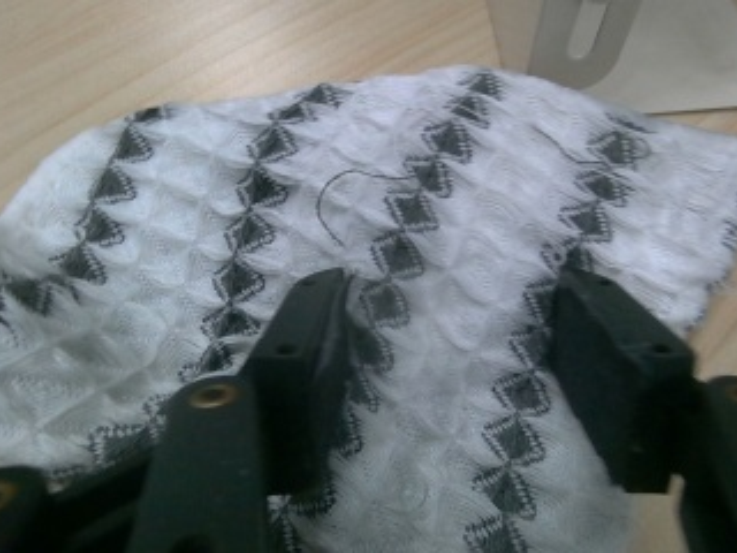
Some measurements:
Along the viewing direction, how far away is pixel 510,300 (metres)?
0.095 metres.
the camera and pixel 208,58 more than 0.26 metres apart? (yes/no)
No.
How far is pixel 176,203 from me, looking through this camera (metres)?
0.114 metres.
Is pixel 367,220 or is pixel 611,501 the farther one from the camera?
Pixel 367,220.
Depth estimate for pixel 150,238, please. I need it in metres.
0.111 metres.
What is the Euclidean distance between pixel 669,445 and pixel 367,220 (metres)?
0.065 metres.
